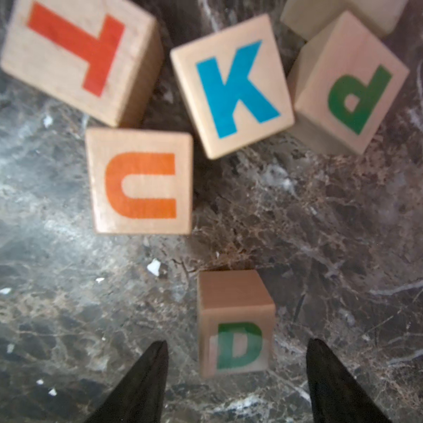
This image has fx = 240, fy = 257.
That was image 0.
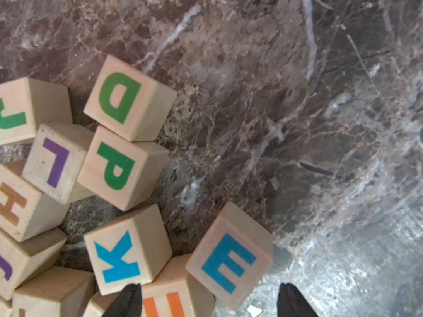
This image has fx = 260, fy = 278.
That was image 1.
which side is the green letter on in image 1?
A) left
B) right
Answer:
A
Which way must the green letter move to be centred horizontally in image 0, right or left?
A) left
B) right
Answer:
A
